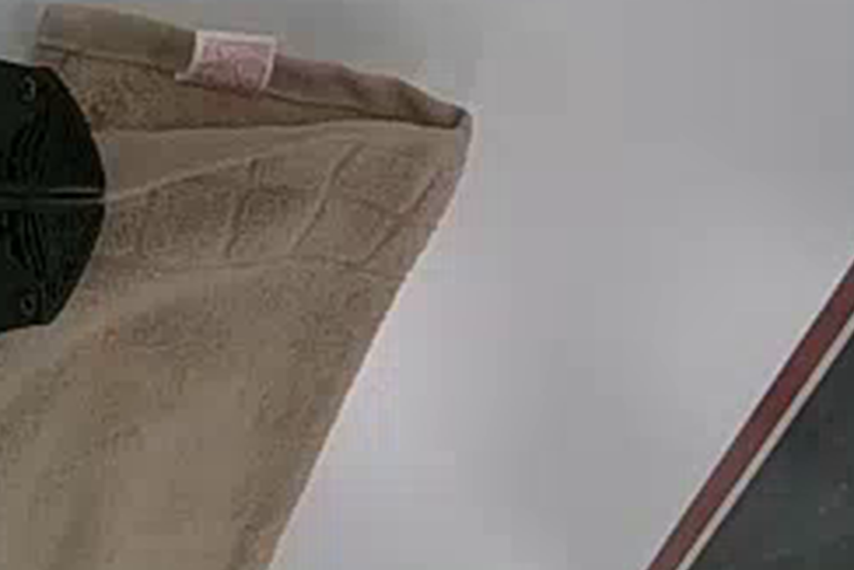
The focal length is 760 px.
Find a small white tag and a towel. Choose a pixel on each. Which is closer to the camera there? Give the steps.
Small white tag: pixel (229, 68), depth ≈ 24.1 cm
Towel: pixel (113, 435), depth ≈ 29.1 cm
Depths: 24.1 < 29.1
Closer to the camera: small white tag
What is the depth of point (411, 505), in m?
0.422
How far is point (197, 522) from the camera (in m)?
0.338
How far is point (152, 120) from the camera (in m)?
0.239
